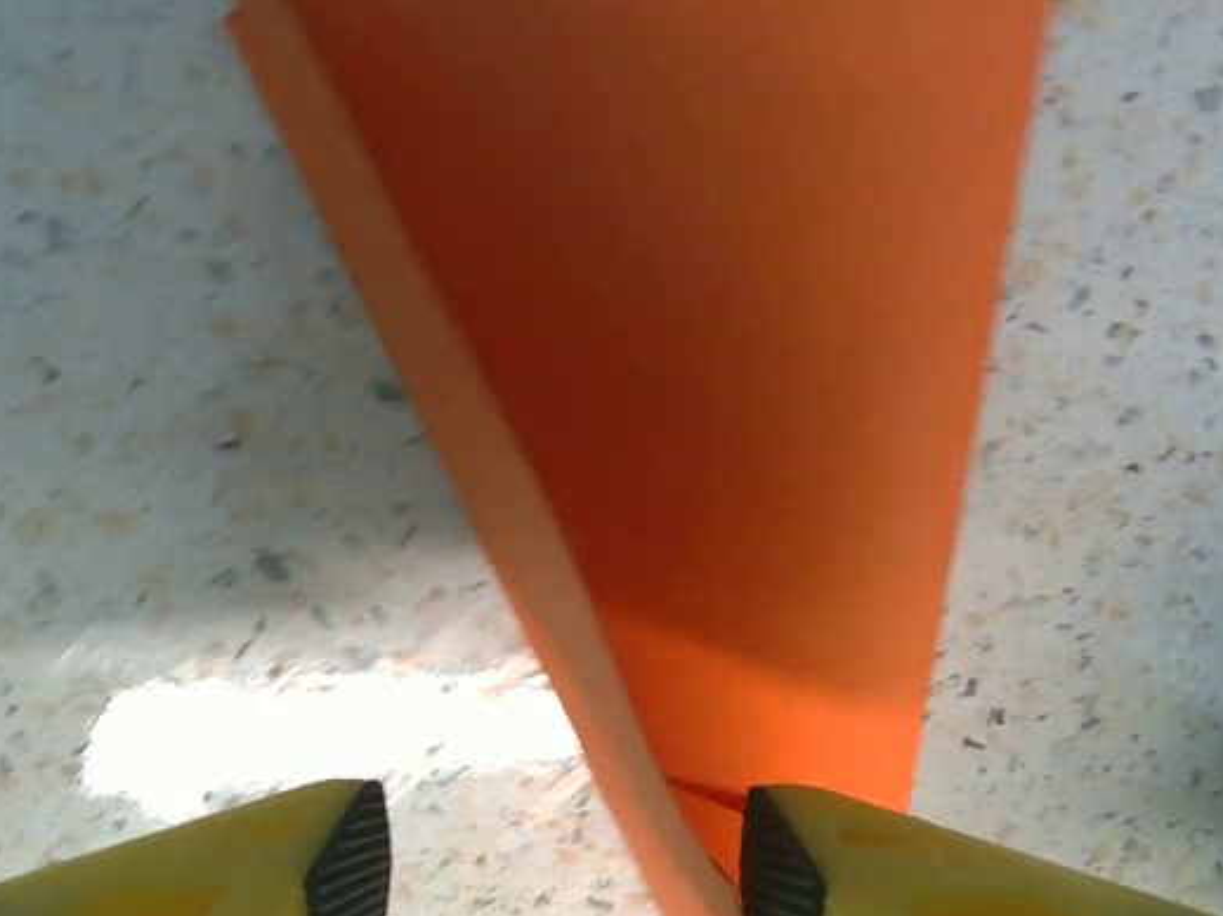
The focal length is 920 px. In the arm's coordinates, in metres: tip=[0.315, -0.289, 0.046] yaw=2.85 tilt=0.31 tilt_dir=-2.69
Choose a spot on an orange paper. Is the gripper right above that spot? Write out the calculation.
Orange paper: at (671, 234)
Going straight down, the gripper lands at: (509, 673)
Gap right in the image ≈ 0.020 m
Gap up in the image ≈ 0.057 m
Image right, in the arm's axes = (cos(yaw), sin(yaw)) = (cos(2.85), sin(2.85)) = (-0.958, 0.287)
Image up, in the arm's axes = (-sin(yaw), cos(yaw)) = (-0.287, -0.958)
Move = gap right × image right + gap up × image up = 0.020 × (-0.958, 0.287) + 0.057 × (-0.287, -0.958) = (-0.036, -0.049) m
Target = tip + move = (0.315, -0.289) + (-0.036, -0.049) = (0.279, -0.338) m
Length of the move = √((-0.036)² + (-0.049)²) = 0.061 m
Lined up (within 0.02 m)? 0.061 ≥ 0.02, so no
